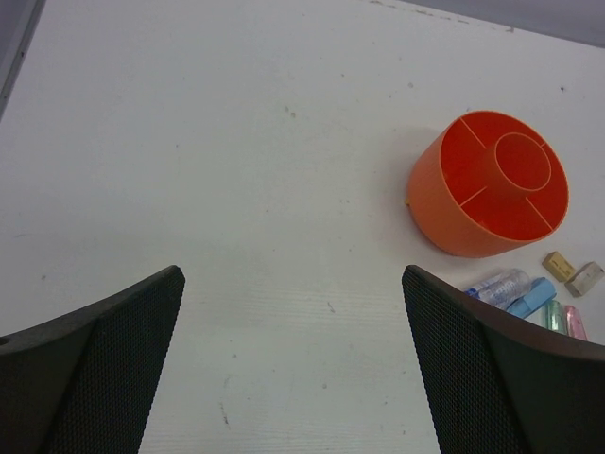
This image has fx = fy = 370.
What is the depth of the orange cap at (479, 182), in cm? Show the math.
Actual size ≈ 14.4 cm
Opposite edges: (436, 139), (536, 239)
Size in the image = √((536 - 436)² + (239 - 139)²) = 141 px
Distance from the camera = focal length · actual size / size in the image = 370 · 14.4 / 141 = 37.8 cm
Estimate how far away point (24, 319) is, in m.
0.327
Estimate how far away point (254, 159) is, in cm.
42.4
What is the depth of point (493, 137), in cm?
40.9
